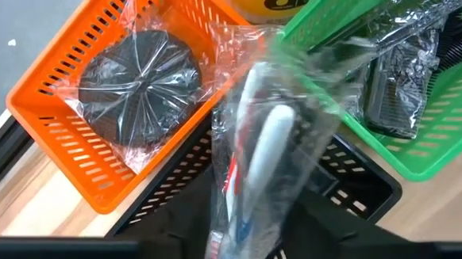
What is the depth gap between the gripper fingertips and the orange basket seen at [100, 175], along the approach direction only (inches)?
Still 2.8 inches.

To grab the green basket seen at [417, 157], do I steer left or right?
Right.

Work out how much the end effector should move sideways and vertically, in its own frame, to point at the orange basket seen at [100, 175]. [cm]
You'd move 9.7 centimeters left and 3.0 centimeters down.

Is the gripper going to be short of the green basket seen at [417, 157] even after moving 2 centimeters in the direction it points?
yes

